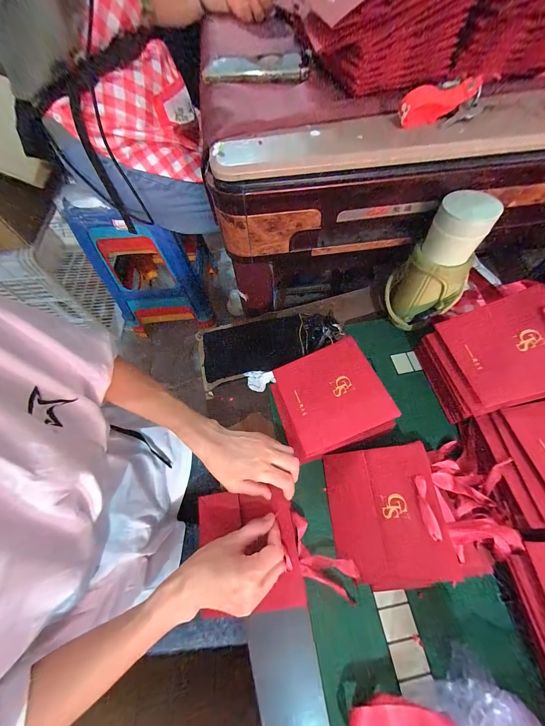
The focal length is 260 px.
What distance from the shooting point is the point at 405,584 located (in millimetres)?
301

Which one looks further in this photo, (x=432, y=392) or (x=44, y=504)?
(x=432, y=392)

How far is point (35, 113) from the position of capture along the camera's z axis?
1.642ft

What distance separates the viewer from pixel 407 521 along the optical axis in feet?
1.012

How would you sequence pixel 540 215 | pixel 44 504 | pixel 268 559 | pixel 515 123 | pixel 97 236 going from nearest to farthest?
pixel 44 504, pixel 268 559, pixel 515 123, pixel 540 215, pixel 97 236

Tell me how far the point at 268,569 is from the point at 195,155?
76.4 cm

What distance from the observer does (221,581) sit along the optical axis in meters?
0.279

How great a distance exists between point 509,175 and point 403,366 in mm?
290

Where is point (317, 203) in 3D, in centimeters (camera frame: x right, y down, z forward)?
(5.8, -20.7, 33.1)

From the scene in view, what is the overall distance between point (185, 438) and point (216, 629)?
0.989 feet

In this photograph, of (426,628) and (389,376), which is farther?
(389,376)

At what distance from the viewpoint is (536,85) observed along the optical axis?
1.133 ft

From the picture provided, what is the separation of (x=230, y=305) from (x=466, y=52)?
2.788 ft

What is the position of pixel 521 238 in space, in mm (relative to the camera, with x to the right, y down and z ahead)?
(415, -208, 427)

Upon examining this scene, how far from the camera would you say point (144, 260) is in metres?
1.117

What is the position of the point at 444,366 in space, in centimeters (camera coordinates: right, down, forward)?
(27.3, 0.5, 40.6)

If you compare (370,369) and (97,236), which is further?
(97,236)

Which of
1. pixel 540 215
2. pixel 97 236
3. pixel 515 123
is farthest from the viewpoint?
pixel 97 236

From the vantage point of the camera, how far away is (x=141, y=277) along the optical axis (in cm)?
119.7

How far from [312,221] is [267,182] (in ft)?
0.259

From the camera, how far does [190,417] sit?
1.153 feet

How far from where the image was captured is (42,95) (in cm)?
47.3

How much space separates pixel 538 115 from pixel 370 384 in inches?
16.17
